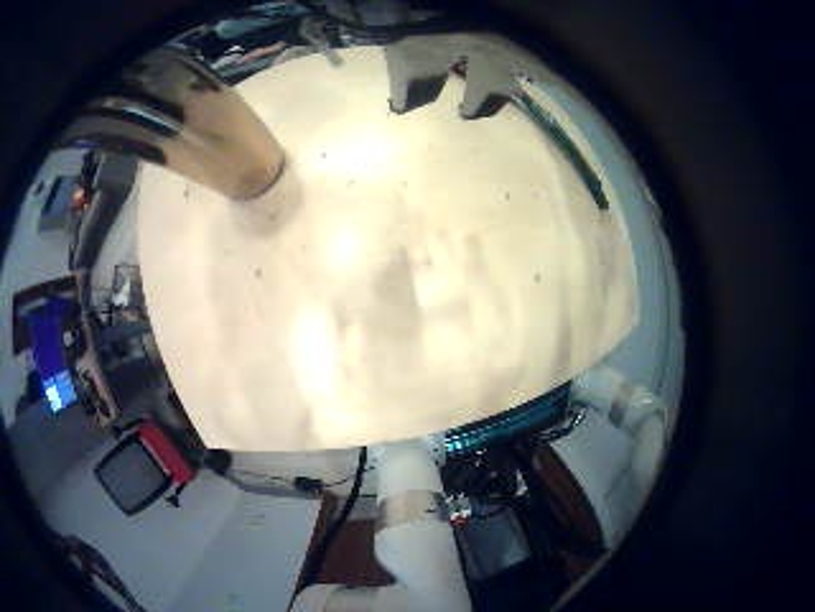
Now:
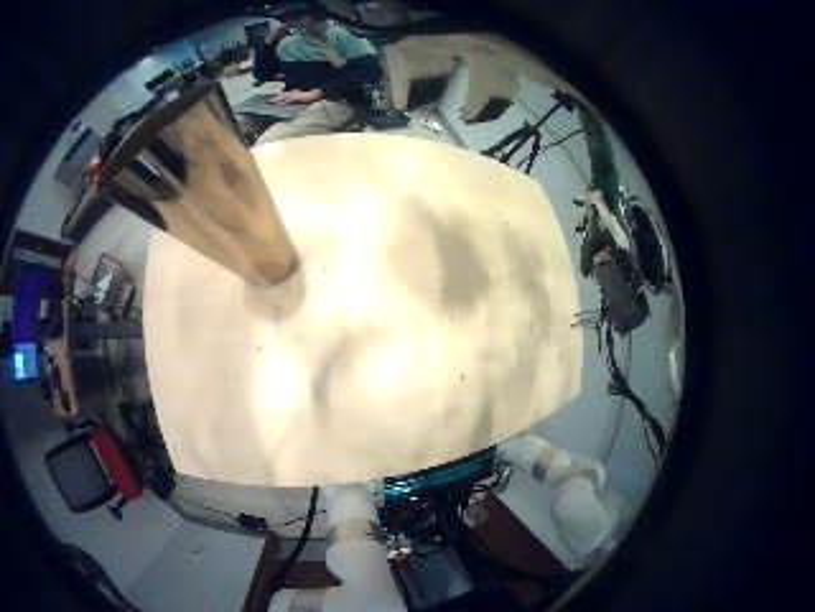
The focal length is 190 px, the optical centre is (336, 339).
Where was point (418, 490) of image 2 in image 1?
[482, 443]
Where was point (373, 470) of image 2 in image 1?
[432, 421]
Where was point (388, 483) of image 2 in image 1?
[449, 436]
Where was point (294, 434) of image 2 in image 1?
[322, 381]
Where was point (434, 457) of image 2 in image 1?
[504, 399]
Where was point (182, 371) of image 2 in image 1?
[185, 329]
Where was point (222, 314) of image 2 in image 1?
[213, 249]
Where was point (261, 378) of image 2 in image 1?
[268, 313]
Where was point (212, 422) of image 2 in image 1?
[226, 380]
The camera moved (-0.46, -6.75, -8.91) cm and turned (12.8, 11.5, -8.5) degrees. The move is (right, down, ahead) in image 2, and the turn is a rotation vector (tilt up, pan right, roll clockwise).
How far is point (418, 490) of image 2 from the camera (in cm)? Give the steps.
Same point in image 1: (482, 443)
Lens distortion: too large to triangulate
Depth ≈ 37.1 cm
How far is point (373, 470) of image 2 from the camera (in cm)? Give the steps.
Same point in image 1: (432, 421)
Lens distortion: too large to triangulate
Depth ≈ 31.9 cm
